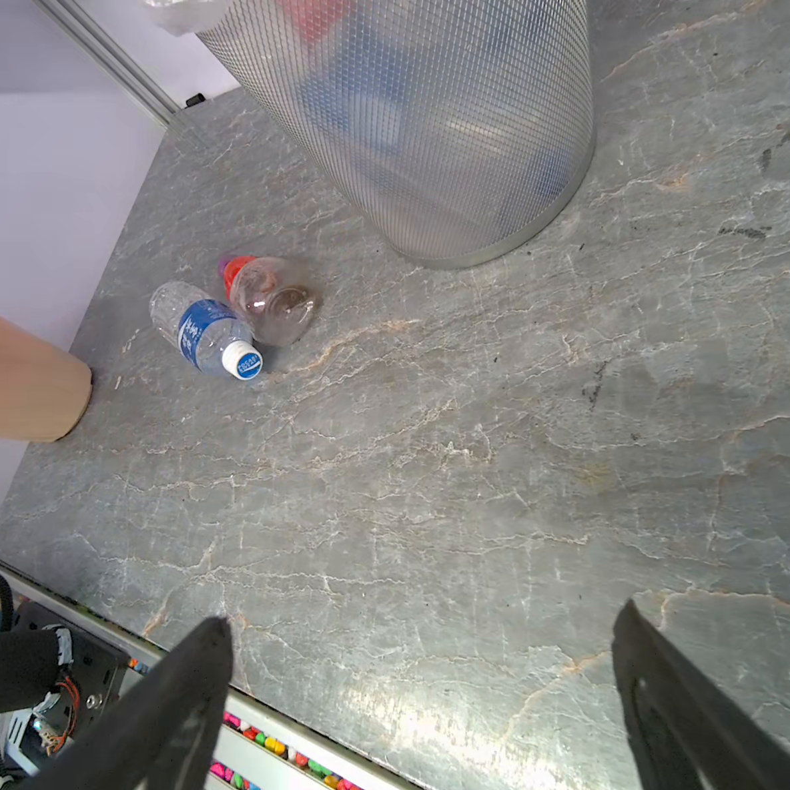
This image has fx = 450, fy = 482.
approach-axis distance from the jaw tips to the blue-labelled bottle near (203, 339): 34.3 centimetres
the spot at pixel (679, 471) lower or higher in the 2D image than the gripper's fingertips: Higher
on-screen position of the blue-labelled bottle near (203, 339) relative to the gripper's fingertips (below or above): Above
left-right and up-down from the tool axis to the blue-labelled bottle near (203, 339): Left 20.4 centimetres; down 6.8 centimetres
